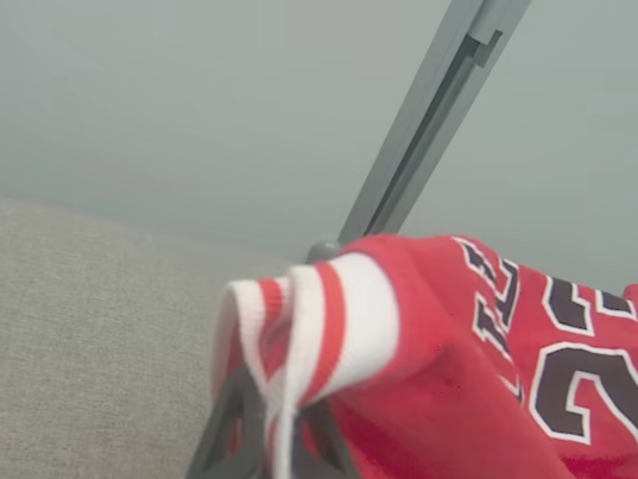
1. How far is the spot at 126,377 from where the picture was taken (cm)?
23.4 centimetres
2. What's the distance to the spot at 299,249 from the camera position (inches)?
27.3 inches
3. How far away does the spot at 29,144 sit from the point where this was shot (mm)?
581 millimetres
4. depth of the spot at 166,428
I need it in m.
0.219 metres
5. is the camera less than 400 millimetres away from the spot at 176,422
yes
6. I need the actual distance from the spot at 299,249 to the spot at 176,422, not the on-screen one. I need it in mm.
476 millimetres
